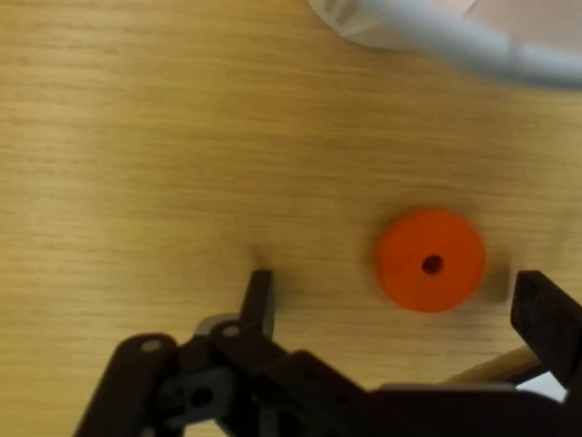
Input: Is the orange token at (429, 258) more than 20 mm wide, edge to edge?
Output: Yes.
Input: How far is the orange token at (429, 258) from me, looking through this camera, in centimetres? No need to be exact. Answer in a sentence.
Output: The range from the camera to the orange token at (429, 258) is 15 cm.
